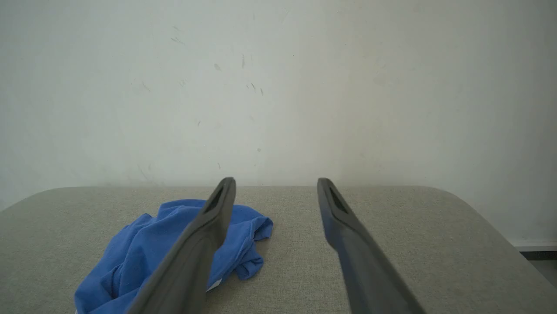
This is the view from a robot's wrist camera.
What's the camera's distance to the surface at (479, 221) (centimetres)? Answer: About 35.0 centimetres.
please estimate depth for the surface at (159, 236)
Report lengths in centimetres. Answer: 23.9 centimetres.
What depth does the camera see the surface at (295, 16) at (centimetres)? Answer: That's 42.9 centimetres.
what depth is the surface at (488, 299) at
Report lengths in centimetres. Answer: Depth: 22.8 centimetres.
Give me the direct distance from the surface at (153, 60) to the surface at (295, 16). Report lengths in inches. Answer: It comes to 13.5 inches.
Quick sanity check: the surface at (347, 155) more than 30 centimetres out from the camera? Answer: yes
